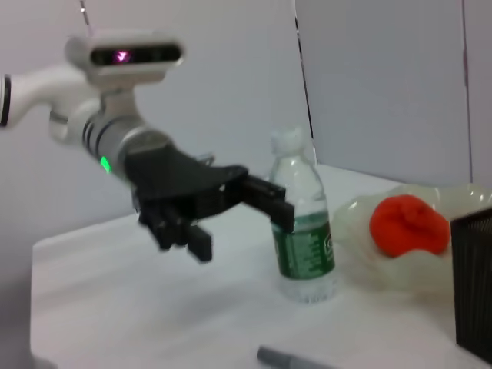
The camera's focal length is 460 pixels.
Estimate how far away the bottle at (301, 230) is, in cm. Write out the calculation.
Real size: about 17.6 cm
Opposite edges: (288, 130), (311, 303)
Size in the image = sqrt((311 - 288)^2 + (303 - 130)^2) = 175 px
Distance = focal length * real size / size in the image = 460 * 17.6 / 175 = 46.3 cm
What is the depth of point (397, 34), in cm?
73.1
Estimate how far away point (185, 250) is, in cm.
66.9
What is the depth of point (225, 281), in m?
0.56
